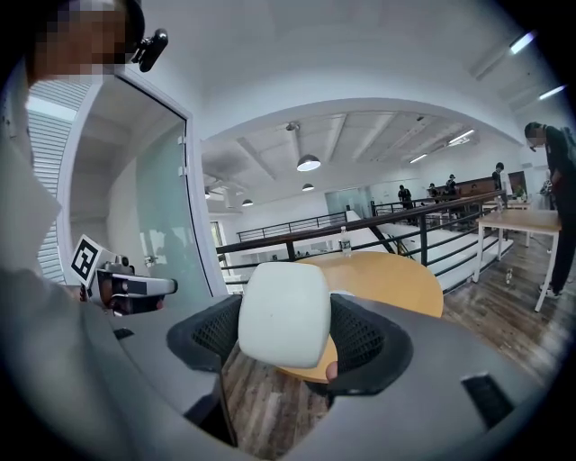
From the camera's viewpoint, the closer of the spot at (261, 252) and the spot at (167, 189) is the spot at (167, 189).
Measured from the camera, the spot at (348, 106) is 1.1 metres away.
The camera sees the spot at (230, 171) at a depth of 4.7 metres.
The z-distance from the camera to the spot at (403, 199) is 4.2 metres.
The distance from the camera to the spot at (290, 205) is 6.6 metres.
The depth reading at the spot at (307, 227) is 6.6 metres.
